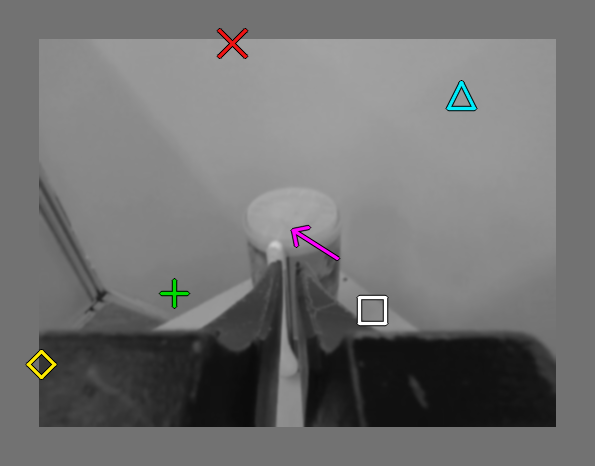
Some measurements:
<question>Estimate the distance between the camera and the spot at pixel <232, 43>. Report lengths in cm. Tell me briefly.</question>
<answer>36.5 cm from the camera.</answer>
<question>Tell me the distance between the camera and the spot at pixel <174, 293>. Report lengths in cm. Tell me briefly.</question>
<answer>About 71.5 cm.</answer>
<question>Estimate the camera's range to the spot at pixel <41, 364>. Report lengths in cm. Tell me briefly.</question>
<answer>3.2 cm, roughly.</answer>
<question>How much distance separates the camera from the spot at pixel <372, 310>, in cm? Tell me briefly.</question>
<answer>The depth is 34.1 cm.</answer>
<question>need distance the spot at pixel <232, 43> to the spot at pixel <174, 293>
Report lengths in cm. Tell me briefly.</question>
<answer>About 51.9 cm apart.</answer>
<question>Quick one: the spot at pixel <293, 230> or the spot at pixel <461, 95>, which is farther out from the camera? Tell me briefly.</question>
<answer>It would be the spot at pixel <461, 95>.</answer>
